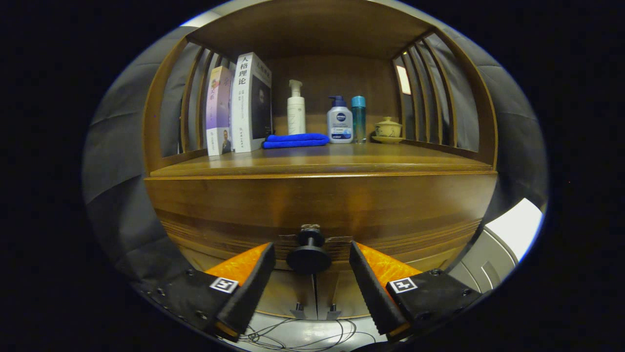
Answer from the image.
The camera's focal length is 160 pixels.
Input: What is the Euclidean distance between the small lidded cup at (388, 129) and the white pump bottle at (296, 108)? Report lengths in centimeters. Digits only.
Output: 23.6
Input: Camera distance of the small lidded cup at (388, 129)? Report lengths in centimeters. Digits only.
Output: 35.3
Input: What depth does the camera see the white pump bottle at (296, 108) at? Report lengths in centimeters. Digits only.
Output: 34.0
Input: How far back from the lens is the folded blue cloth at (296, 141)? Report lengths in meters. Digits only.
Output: 0.310
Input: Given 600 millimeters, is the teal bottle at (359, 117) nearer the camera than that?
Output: yes
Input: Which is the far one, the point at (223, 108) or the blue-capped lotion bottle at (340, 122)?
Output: blue-capped lotion bottle at (340, 122)
